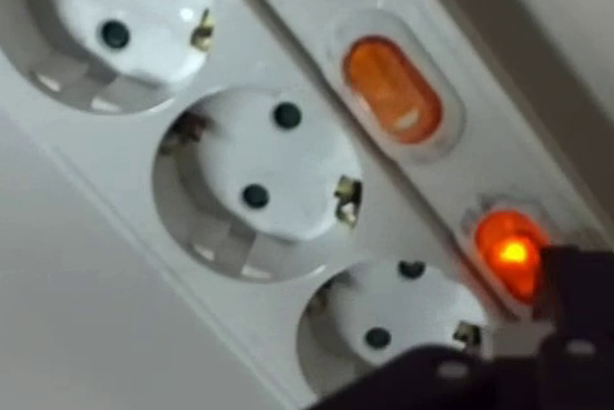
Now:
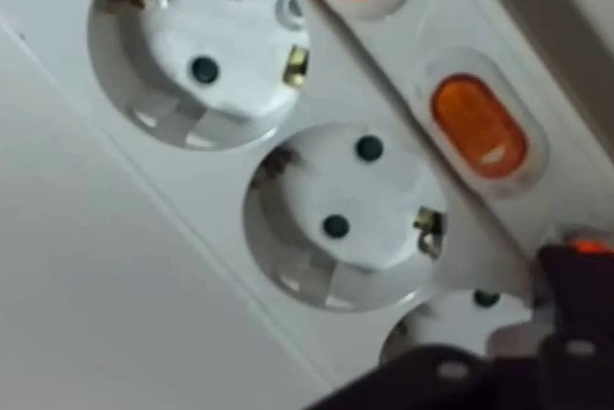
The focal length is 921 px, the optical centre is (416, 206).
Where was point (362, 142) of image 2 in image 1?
[279, 110]
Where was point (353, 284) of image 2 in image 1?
[272, 255]
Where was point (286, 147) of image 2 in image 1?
[198, 113]
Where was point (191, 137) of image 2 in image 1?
[96, 101]
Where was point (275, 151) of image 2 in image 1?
[185, 116]
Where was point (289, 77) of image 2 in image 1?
[196, 39]
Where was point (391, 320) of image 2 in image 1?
[309, 289]
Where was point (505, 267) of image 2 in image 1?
[424, 236]
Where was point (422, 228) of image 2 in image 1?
[342, 197]
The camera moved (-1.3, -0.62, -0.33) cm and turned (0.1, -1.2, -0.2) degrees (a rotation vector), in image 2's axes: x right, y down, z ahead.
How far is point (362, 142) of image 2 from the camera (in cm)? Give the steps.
Same point in image 1: (279, 110)
Lens distortion: small
Corrected for the turn = (279, 110) rotated by (-0.1, 1.2, 0.2) degrees = (299, 111)
Shift in x = 299 − 362 = -63 px
Pixels from centre = 299 − 416 = -117 px
Depth = (focal length × move right − pixels from centre × move ahead) ÷ shift = (921 × (-1.3) − (-117) × (-0.33)) ÷ (-63) = (-1197.3 − 38.61) ÷ (-63) = -1235.91 ÷ (-63) = 19.6 cm
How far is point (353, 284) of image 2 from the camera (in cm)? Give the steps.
Same point in image 1: (272, 255)
Lens distortion: small
Corrected for the turn = (272, 255) rotated by (-0.1, 1.2, 0.2) degrees = (292, 256)
Shift in x = 292 − 353 = -61 px
Pixels from centre = 292 − 416 = -124 px
Depth = (focal length × move right − pixels from centre × move ahead) ÷ shift = (921 × (-1.3) − (-124) × (-0.33)) ÷ (-61) = (-1197.3 − 40.92) ÷ (-61) = -1238.22 ÷ (-61) = 20.3 cm
